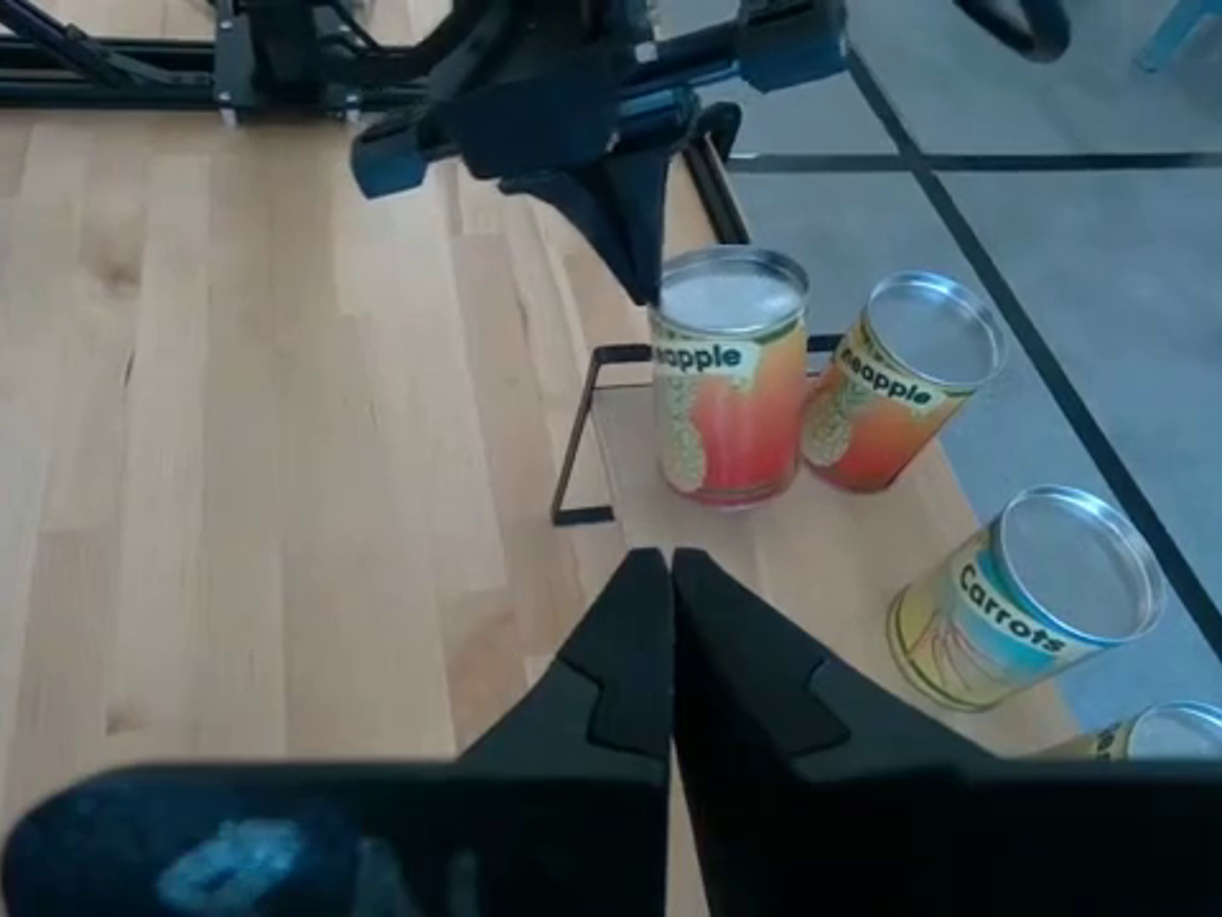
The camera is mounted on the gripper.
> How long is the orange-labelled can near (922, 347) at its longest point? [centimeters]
about 11.3 cm
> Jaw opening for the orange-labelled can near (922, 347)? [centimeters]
about 6.2 cm
